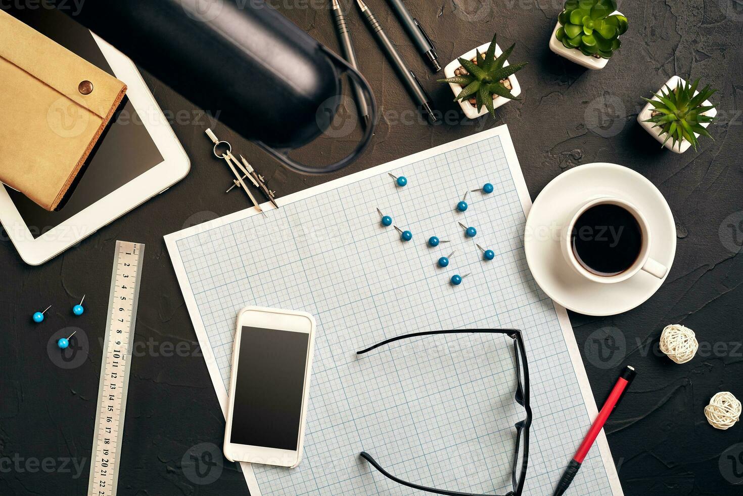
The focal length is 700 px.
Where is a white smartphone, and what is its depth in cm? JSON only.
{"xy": [270, 386], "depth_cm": 63.6}
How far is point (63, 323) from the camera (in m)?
0.65
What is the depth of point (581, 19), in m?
0.60
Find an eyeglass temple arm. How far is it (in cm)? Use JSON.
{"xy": [442, 332], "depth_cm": 61.8}
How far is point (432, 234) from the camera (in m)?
0.64
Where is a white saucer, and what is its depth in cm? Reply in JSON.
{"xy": [559, 215], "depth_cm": 61.7}
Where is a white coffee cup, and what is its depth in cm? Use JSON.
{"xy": [637, 263], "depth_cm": 57.9}
